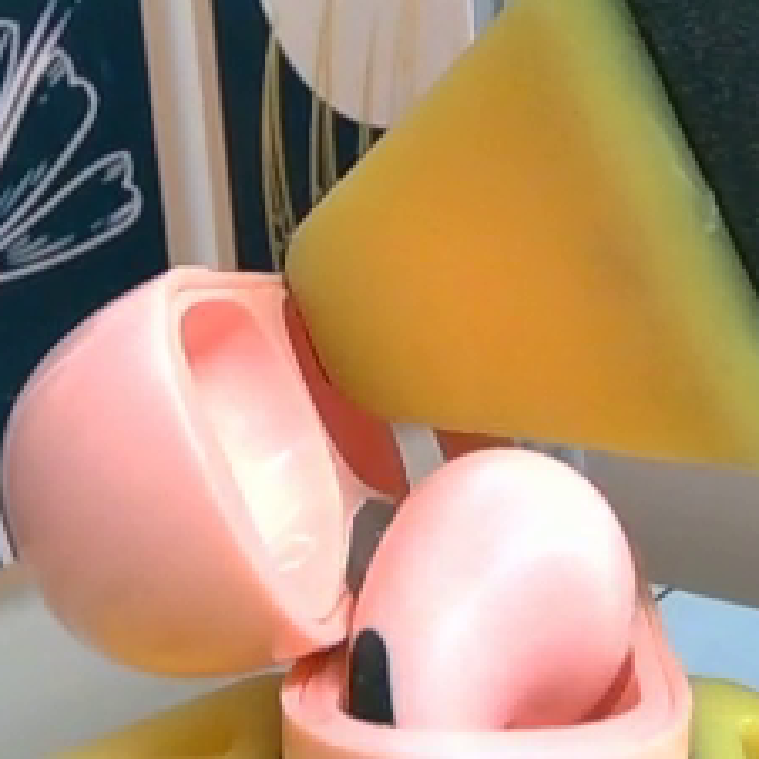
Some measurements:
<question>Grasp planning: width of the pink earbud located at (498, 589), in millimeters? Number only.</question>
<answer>15</answer>
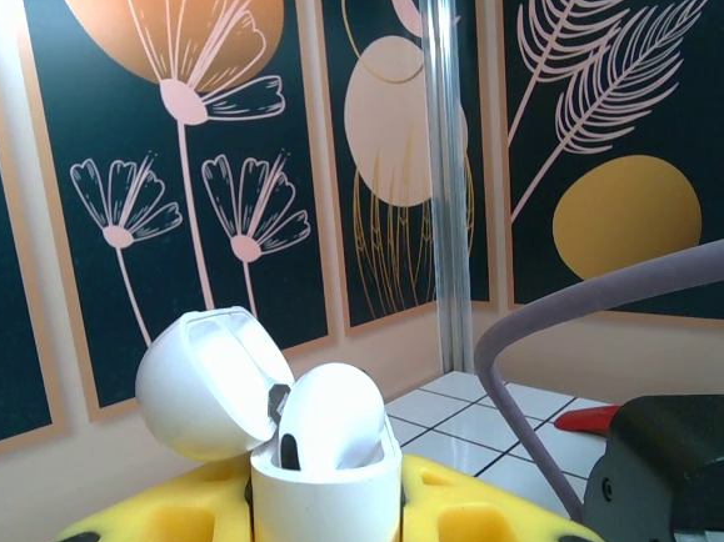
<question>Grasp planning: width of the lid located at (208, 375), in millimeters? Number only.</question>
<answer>25</answer>
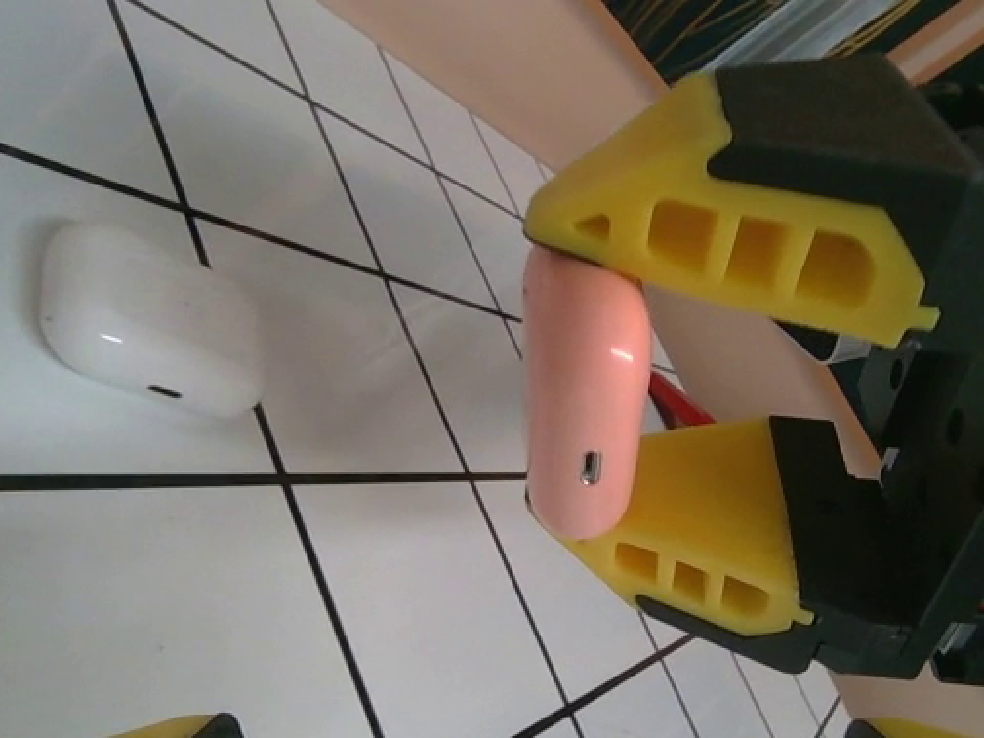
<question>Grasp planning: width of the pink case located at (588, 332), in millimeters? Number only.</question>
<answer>20</answer>
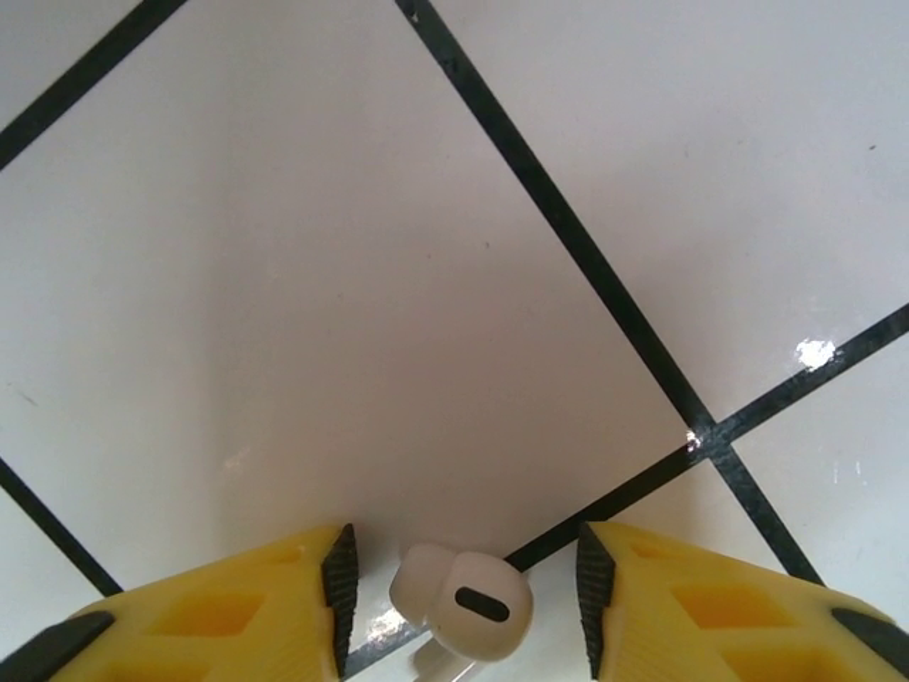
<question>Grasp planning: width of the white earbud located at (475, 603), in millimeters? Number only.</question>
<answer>14</answer>
